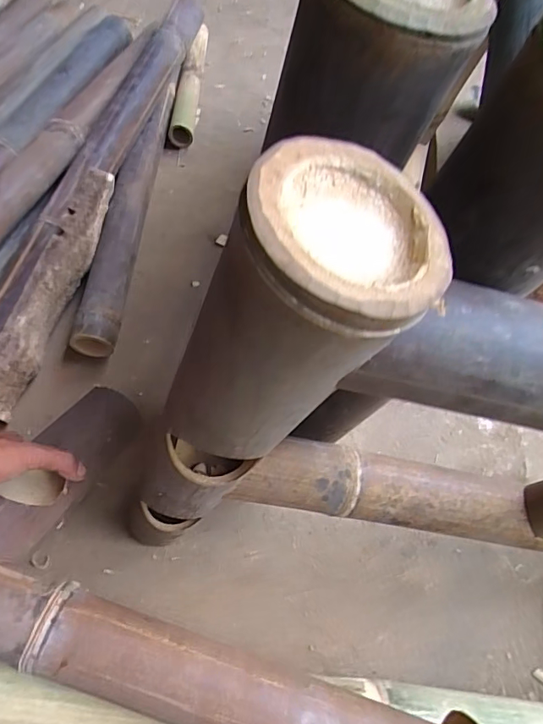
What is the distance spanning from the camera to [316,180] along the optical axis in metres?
0.170

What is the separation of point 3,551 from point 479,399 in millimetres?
372

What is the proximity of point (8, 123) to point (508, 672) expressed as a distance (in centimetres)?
97.2

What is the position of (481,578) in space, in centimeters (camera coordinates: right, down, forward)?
(23.4, 24.0, 53.6)

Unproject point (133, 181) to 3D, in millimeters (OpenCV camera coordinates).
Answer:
(-214, -279, 744)

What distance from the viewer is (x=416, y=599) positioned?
0.532 metres

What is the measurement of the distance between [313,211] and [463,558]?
0.506m

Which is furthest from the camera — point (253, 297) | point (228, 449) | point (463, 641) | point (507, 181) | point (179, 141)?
point (179, 141)

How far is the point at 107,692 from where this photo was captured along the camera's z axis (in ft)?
1.092

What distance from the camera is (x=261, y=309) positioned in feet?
0.544

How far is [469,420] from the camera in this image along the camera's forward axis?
0.616m

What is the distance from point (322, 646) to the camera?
1.695 ft

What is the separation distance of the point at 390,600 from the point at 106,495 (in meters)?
0.349

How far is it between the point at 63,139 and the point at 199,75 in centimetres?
33.5

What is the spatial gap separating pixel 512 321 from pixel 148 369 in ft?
1.742

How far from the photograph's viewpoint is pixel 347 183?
176 millimetres

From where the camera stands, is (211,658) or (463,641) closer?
(211,658)

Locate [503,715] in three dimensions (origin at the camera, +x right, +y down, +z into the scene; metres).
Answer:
(0.207, 0.315, 0.429)

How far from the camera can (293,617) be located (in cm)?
52.8

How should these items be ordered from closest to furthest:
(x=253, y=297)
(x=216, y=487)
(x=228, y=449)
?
(x=253, y=297)
(x=228, y=449)
(x=216, y=487)

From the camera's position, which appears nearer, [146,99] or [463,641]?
[463,641]

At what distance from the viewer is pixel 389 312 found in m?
0.150
